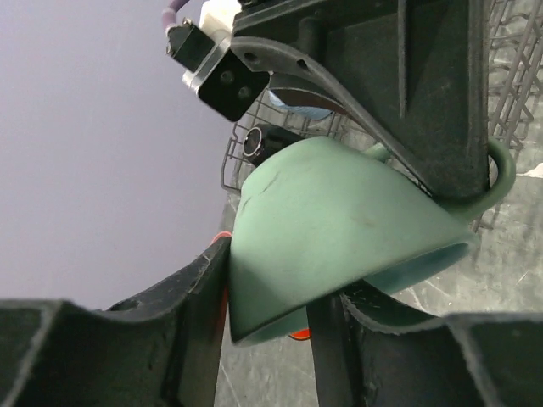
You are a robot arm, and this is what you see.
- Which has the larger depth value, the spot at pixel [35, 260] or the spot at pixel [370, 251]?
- the spot at pixel [35, 260]
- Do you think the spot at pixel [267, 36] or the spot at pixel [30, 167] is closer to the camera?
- the spot at pixel [267, 36]
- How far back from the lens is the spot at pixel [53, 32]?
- about 0.528 m
